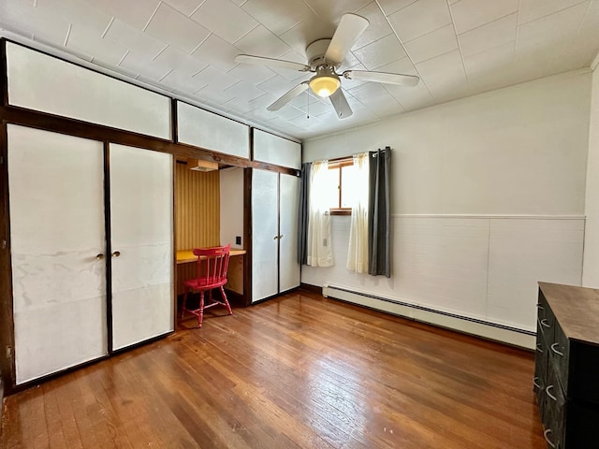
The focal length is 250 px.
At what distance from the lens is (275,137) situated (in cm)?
403

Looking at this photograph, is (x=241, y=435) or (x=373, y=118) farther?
(x=373, y=118)

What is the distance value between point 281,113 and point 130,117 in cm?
168

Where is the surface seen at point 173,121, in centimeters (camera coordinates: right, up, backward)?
(-137, 113, -277)

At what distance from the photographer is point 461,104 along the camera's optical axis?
9.52 ft

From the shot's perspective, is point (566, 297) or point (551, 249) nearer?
point (566, 297)

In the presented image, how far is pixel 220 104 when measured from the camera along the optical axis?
3.07 meters

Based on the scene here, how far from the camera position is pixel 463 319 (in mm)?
2857

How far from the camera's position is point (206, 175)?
4043 millimetres

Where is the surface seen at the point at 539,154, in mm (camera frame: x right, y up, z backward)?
(2348, 682, -2486)

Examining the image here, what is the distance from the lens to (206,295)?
4.09 meters

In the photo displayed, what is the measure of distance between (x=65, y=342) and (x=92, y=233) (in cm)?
92

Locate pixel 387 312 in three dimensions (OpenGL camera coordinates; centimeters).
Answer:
(119, -120, -345)

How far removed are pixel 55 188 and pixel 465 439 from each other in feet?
11.1

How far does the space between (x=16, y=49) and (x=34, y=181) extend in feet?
3.15

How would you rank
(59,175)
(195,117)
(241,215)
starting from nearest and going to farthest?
(59,175) → (195,117) → (241,215)

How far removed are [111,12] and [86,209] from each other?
4.92 feet

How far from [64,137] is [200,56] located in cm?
130

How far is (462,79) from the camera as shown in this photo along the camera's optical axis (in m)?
2.48

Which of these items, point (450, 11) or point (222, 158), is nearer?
point (450, 11)

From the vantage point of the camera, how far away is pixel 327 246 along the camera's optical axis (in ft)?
13.6

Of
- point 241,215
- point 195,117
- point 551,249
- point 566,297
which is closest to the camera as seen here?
point 566,297

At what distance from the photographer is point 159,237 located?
8.90ft
